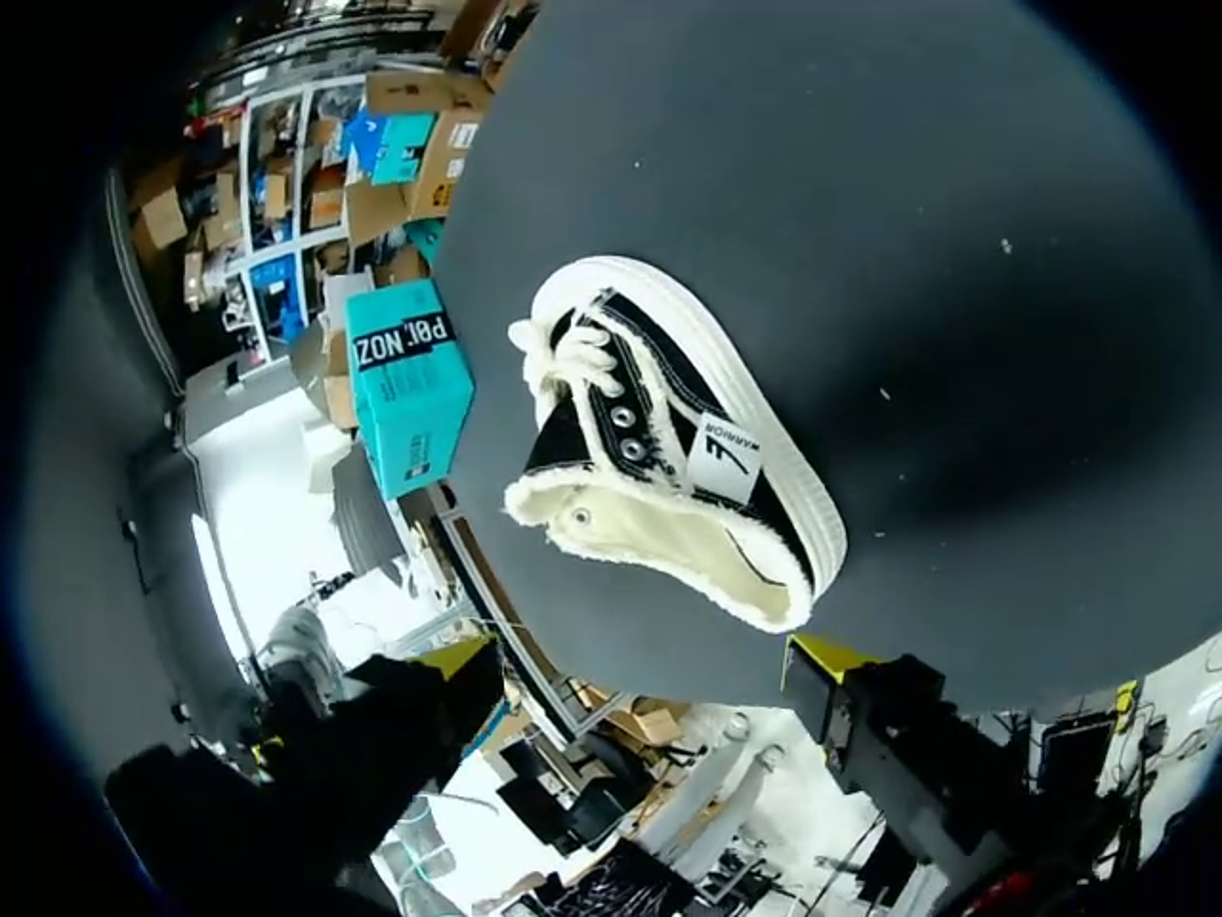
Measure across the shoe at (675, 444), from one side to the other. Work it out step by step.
Physical size ≈ 13.6 cm
Opposite edges: (629, 562), (721, 331)
Size in pixels = √((721 − 629)² + (562 − 331)²) = 249 px
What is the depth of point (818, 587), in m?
0.185
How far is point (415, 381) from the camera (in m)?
0.450
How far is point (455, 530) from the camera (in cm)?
134.1
